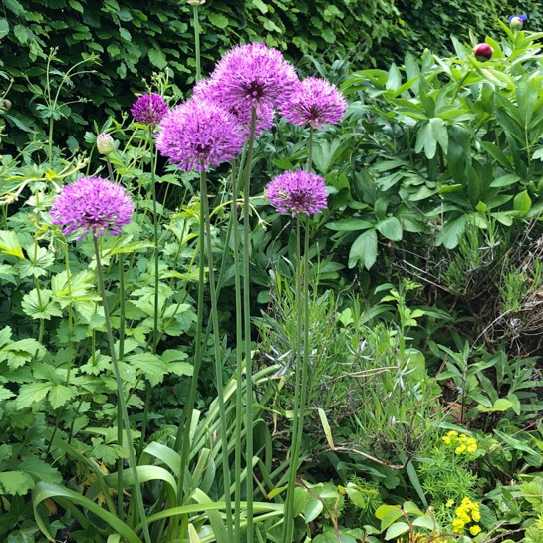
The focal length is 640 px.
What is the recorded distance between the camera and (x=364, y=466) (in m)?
1.89

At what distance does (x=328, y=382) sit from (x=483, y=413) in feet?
2.34

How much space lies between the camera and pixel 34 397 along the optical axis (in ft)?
4.61

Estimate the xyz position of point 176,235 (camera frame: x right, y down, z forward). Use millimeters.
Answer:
(-307, -115, 2102)

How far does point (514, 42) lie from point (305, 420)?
2514 millimetres

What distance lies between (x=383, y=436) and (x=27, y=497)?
3.20 feet

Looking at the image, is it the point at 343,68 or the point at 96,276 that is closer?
the point at 96,276

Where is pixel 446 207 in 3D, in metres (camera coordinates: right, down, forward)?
(0.69, -0.25, 2.57)

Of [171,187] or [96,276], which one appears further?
[171,187]

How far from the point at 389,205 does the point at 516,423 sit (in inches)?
41.8

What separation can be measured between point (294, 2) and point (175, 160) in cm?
346

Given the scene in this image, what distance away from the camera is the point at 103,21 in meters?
3.31

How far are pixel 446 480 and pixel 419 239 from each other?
117 centimetres

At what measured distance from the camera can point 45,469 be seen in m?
1.49

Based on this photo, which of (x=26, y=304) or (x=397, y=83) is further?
(x=397, y=83)

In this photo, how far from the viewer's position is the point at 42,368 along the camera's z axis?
1485 millimetres

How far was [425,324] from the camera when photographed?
2637 mm

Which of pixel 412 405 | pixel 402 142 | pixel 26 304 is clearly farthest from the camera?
pixel 402 142

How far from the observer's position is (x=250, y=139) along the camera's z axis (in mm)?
1147

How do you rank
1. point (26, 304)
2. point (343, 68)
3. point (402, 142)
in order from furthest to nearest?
1. point (343, 68)
2. point (402, 142)
3. point (26, 304)

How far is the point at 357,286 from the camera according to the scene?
275 cm

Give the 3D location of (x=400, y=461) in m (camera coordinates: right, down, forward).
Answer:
(0.38, 0.56, 1.88)

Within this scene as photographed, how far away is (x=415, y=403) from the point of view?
1848 mm
